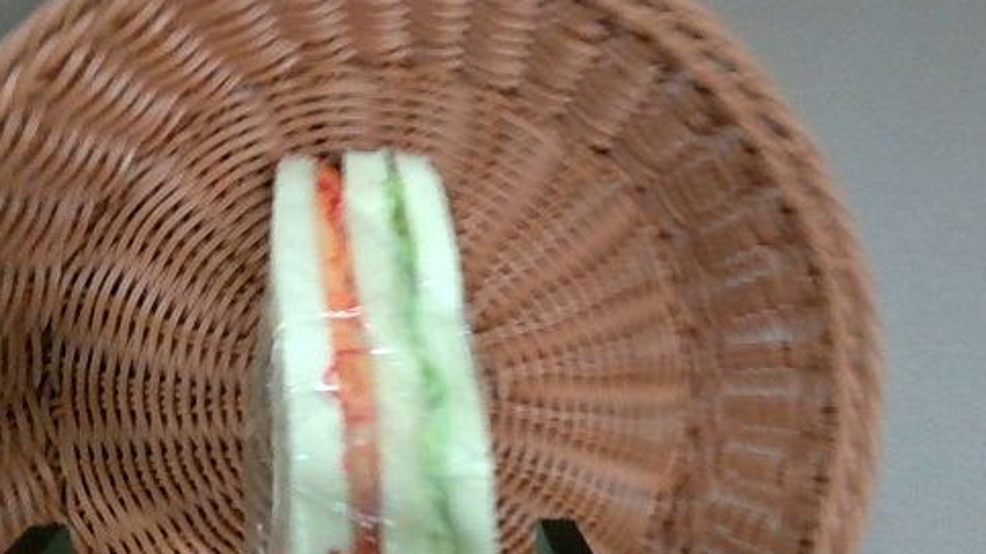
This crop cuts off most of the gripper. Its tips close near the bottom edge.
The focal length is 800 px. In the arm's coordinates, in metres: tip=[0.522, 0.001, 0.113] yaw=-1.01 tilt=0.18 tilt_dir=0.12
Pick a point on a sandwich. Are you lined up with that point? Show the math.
Sandwich: pixel (371, 448)
Where the gripper would land: (360, 537)
Gap right in the picture ≈ 0.003 m
Gap up in the picture ≈ 0.017 m
Picture right, in the arm's axes = (cos(yaw), sin(yaw)) = (cos(-1.01), sin(-1.01)) = (0.532, -0.847)
Picture up, in the arm's axes = (-sin(yaw), cos(yaw)) = (0.847, 0.532)
Move = gap right × picture right + gap up × picture up = 0.003 × (0.532, -0.847) + 0.017 × (0.847, 0.532) = (0.016, 0.007) m
Goal = tip + move = (0.522, 0.001) + (0.016, 0.007) = (0.538, 0.008) m
Distance to move = √(0.016² + 0.007²) = 0.017 m
Lined up (within 0.02 m)? 0.017 < 0.02, so yes
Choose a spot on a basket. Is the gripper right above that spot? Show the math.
Basket: pixel (66, 205)
Where the gripper would land: (360, 537)
Gap right in the picture ≈ -0.088 m
Gap up in the picture ≈ 0.081 m
Picture right, in the arm's axes = (cos(yaw), sin(yaw)) = (cos(-1.01), sin(-1.01)) = (0.532, -0.847)
Picture up, in the arm's axes = (-sin(yaw), cos(yaw)) = (0.847, 0.532)
Move = gap right × picture right + gap up × picture up = -0.088 × (0.532, -0.847) + 0.081 × (0.847, 0.532) = (0.022, 0.118) m
Goal = tip + move = (0.522, 0.001) + (0.022, 0.118) = (0.544, 0.119) m
Distance to move = √(0.022² + 0.118²) = 0.120 m
Lined up (within 0.02 m)? 0.120 ≥ 0.02, so no
